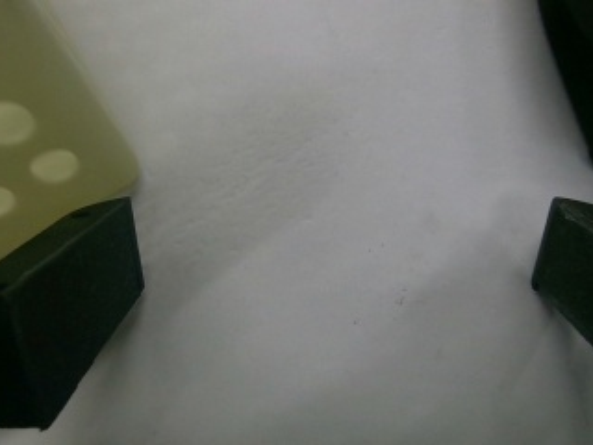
Need to know the nearer one: point (193, 356) or point (375, 71). Reply in plain English.
Looks like point (193, 356).
Need to know the nearer one: point (490, 340) or point (288, 125). Reply in plain English.
Looks like point (490, 340).
How far off is point (234, 32) from whoever took this picture? Reply in plain English.
Estimated at 13 cm.
Find the distance between point (445, 23) and the camera. Reply in plain English.
Somewhere near 13 cm.
